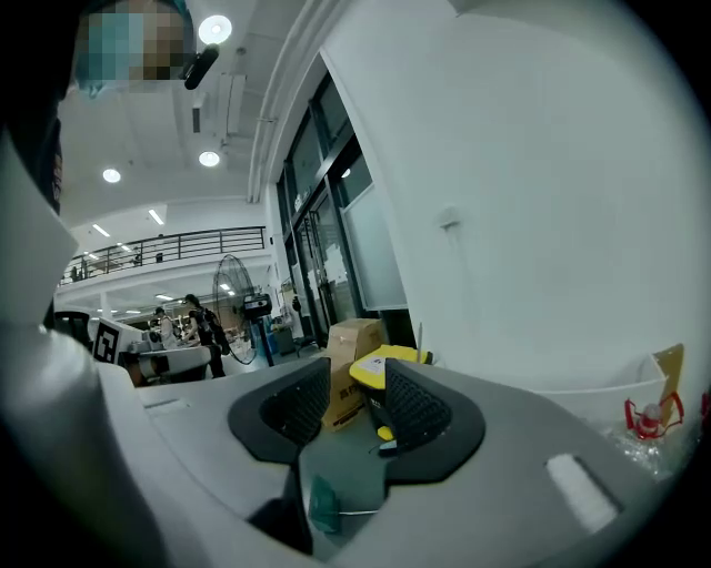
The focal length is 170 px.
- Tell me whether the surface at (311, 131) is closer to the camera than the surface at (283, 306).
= yes
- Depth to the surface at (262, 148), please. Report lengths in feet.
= 10.2
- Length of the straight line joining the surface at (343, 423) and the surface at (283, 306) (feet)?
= 10.3
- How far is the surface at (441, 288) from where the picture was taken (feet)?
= 2.7
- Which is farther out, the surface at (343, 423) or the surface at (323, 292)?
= surface at (323, 292)
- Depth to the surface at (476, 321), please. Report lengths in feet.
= 2.3
